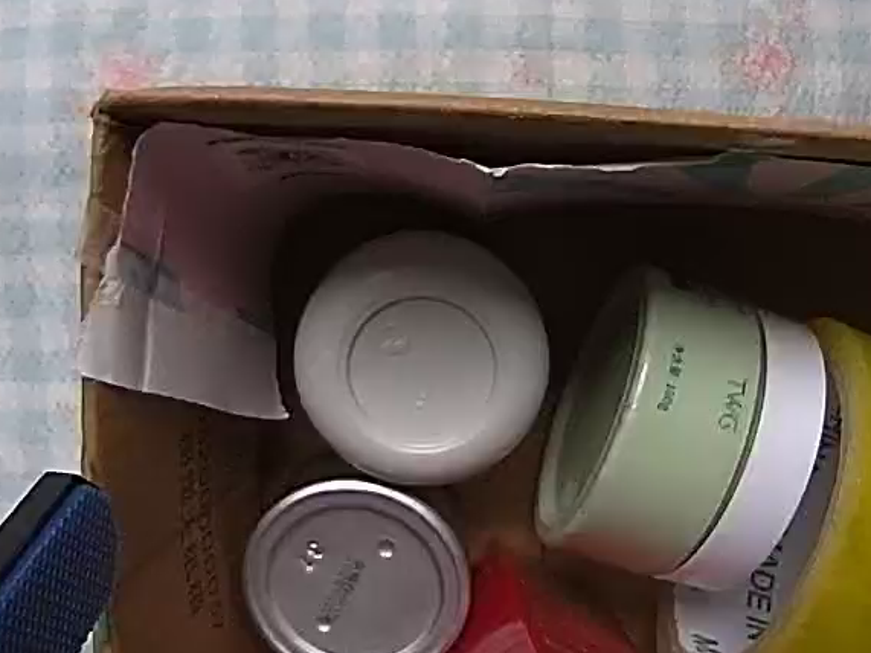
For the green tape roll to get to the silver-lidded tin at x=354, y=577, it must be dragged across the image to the left.
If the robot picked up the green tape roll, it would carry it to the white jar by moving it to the left in the frame.
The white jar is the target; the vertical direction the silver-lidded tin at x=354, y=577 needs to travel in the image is up.
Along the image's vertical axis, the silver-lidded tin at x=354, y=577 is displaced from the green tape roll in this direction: down.
